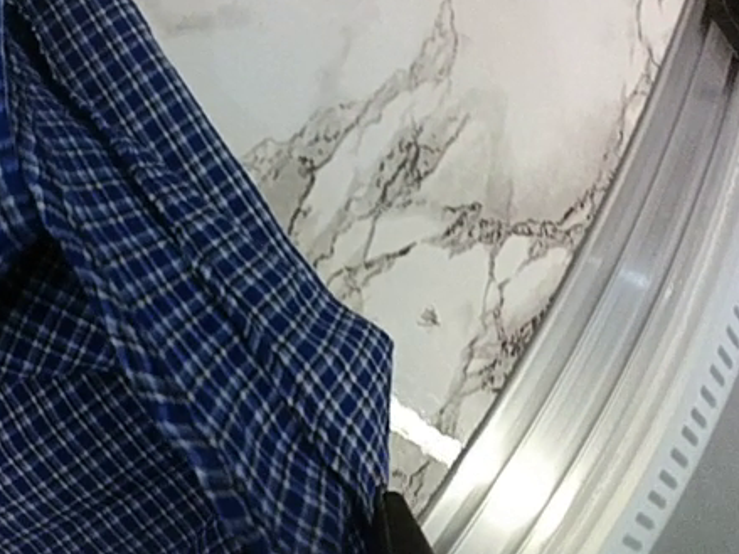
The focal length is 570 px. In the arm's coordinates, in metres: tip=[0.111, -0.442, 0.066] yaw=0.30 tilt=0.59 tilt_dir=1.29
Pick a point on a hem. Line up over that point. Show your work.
Hem: at (290, 482)
Going straight down, the gripper lands at: (266, 429)
Gap right in the picture ~ -0.008 m, ignoring height (the point only appears right of the landing spot because of the viewpoint)
Gap up in the picture ~ 0.010 m, ignoring height (the point only appears below the landing spot because of the viewpoint)
Picture right, in the arm's axes = (cos(yaw), sin(yaw)) = (cos(0.30), sin(0.30)) = (0.955, 0.296)
Picture up, in the arm's axes = (-sin(yaw), cos(yaw)) = (-0.296, 0.955)
Move = gap right * picture right + gap up * picture up = -0.008 * (0.955, 0.296) + 0.010 * (-0.296, 0.955) = (-0.011, 0.007) m
Target = tip + move = (0.111, -0.442) + (-0.011, 0.007) = (0.100, -0.435) m
Distance to move = sqrt((-0.011)**2 + 0.007**2) = 0.013 m
Lined up before moving (within 0.02 m)? 0.013 < 0.02, so yes
